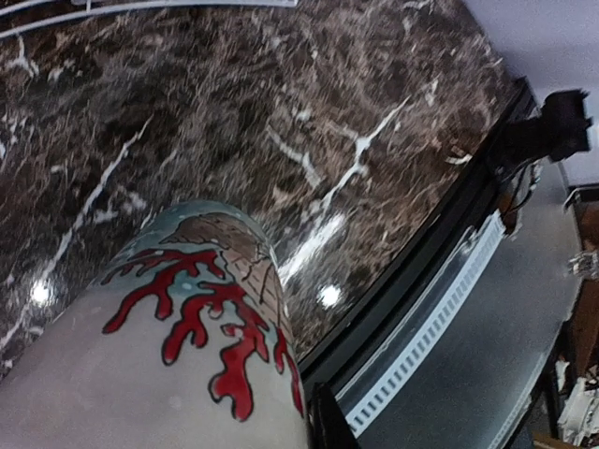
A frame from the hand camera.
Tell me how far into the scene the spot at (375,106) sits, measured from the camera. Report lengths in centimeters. 31.4
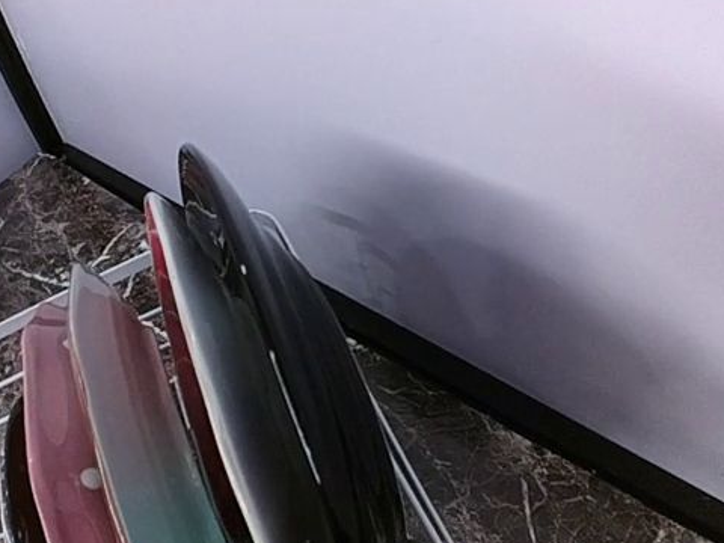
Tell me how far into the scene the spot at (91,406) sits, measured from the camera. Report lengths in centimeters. 11.4
